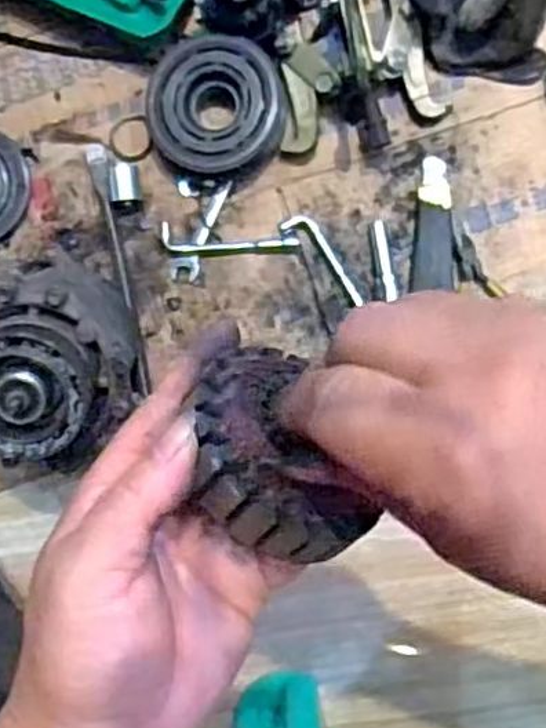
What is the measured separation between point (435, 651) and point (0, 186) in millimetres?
546

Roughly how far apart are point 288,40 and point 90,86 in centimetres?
18.0

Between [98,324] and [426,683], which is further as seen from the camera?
[426,683]

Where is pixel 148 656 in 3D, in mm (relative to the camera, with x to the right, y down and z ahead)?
(-39, 92, 264)

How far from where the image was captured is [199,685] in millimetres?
291

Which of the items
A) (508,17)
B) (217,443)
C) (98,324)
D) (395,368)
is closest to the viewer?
(395,368)

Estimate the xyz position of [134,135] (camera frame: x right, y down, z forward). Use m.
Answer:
(-0.120, -0.197, 0.749)

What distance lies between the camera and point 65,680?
25.4 cm

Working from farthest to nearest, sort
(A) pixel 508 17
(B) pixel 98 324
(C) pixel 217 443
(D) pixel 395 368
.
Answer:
(A) pixel 508 17 → (B) pixel 98 324 → (C) pixel 217 443 → (D) pixel 395 368

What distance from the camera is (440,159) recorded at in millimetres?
718

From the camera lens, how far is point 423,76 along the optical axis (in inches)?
27.87

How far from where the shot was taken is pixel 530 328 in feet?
0.704

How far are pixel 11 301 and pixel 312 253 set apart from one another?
25.6cm

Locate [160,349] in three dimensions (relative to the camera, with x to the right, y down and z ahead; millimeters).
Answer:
(-98, -12, 744)

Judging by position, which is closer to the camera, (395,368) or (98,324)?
(395,368)

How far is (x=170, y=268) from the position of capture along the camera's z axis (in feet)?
2.417

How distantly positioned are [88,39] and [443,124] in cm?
31.1

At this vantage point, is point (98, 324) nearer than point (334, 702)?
Yes

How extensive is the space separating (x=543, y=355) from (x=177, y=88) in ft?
1.851

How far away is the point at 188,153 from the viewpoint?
70.9cm

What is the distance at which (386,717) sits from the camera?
70.6cm

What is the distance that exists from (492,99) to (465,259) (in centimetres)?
13.5

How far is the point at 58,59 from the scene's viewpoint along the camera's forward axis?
0.762m
